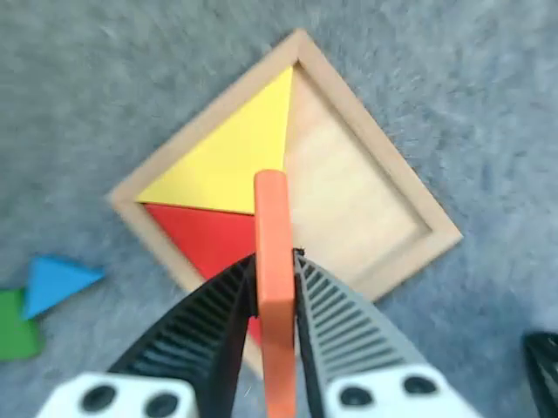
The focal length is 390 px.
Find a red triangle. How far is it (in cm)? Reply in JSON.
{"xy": [204, 239], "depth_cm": 19.5}
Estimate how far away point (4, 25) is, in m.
0.196
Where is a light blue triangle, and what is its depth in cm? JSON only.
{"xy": [57, 277], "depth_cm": 20.1}
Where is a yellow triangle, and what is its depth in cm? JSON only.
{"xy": [232, 157], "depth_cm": 18.8}
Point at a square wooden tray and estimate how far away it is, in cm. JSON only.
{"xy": [380, 144], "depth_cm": 18.5}
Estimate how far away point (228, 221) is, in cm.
19.3
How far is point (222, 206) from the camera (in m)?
0.191
